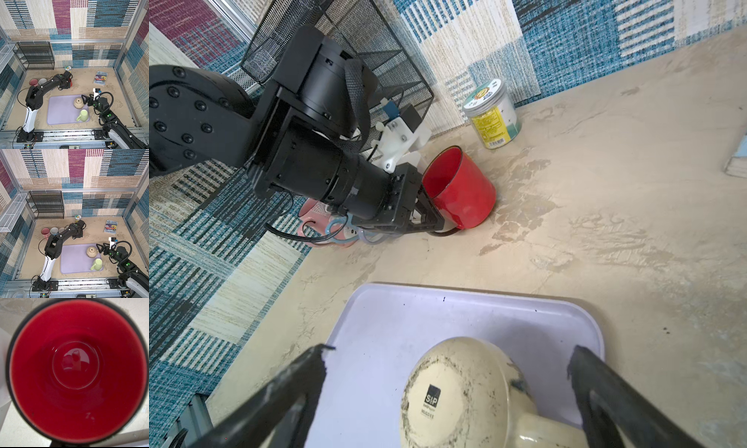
foreground pick, the red mug at 463,194 vs the spot at 561,334	The spot at 561,334
foreground pick, the spot at 522,256 vs the spot at 430,273	The spot at 522,256
foreground pick, the spot at 427,206 vs the spot at 596,345	The spot at 596,345
foreground pick, the spot at 231,222 vs the spot at 536,353	The spot at 536,353
distance from the red mug at 463,194 to the spot at 522,256	11 centimetres
true distance the spot at 536,353 to the spot at 430,273	19 centimetres
distance the spot at 427,206 to the spot at 231,222	61 centimetres
the spot at 561,334 to the spot at 596,345 straight line	3 centimetres
